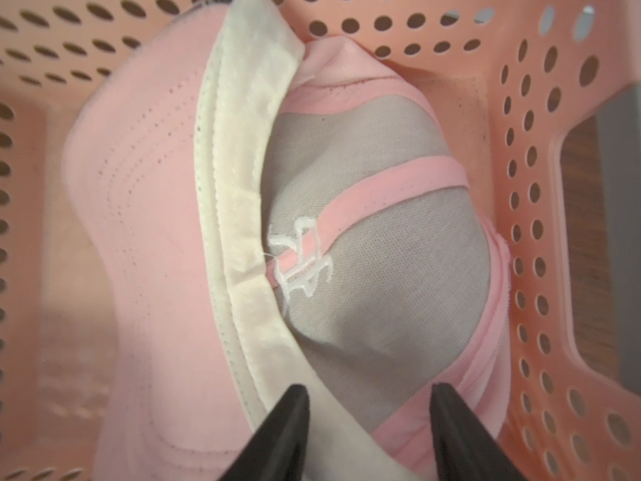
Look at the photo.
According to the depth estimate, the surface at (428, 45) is 14 cm from the camera.
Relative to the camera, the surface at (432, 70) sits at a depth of 15 cm.
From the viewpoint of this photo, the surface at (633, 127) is 7 cm away.
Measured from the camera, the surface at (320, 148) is 13 cm away.
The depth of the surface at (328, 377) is 11 cm.
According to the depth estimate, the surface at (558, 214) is 10 cm from the camera.
